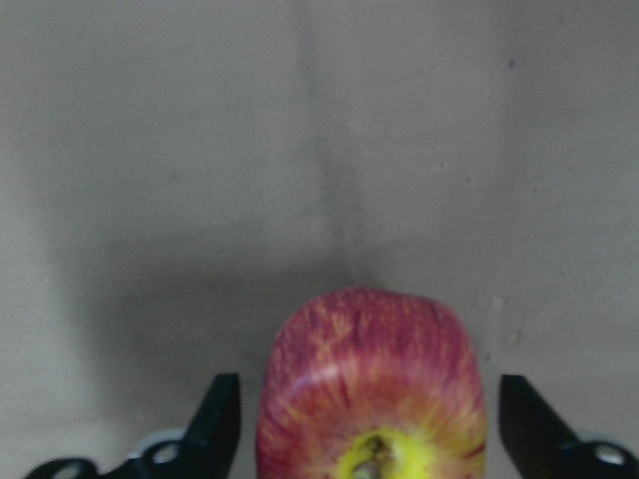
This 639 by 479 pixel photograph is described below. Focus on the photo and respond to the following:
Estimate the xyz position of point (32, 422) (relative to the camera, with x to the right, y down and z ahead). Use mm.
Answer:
(-112, 69, 175)

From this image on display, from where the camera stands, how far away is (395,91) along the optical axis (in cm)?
14.2

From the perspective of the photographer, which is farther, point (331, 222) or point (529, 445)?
point (331, 222)

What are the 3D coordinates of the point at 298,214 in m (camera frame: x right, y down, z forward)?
(-0.010, -0.008, 0.152)

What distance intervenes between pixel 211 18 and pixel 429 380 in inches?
4.64

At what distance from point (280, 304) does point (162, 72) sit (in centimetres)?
8.3

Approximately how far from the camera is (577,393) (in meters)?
0.165

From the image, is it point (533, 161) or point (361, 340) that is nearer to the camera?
point (361, 340)

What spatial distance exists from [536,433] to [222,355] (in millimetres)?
103

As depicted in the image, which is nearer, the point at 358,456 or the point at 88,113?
the point at 358,456

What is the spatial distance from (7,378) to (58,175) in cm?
8.1

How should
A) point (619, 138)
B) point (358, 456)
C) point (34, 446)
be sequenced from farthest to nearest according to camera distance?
point (34, 446)
point (619, 138)
point (358, 456)

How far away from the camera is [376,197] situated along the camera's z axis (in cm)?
15.0

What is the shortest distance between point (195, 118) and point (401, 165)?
0.066 meters

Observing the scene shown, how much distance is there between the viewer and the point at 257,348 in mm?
164

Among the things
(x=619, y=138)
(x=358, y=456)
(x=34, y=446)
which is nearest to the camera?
(x=358, y=456)

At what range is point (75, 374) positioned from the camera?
169mm

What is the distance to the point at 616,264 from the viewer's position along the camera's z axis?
15.4 centimetres

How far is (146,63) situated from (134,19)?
0.013 meters

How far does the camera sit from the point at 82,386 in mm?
170

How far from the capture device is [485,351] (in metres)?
0.162

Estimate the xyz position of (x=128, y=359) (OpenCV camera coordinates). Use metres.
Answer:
(-0.072, 0.043, 0.167)

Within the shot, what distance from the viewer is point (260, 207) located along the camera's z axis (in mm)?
152
